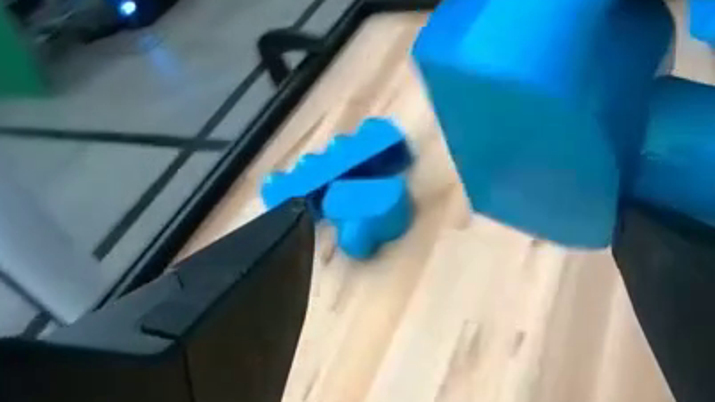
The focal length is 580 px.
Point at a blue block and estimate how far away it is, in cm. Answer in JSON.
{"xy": [367, 205], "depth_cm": 45.3}
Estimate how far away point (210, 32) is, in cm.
320.5
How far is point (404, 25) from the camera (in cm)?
75.0
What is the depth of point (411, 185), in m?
0.507
